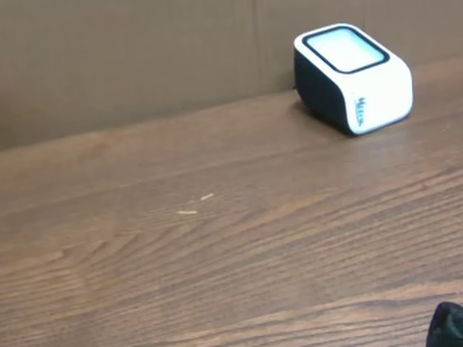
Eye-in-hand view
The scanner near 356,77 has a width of 4.7 in.
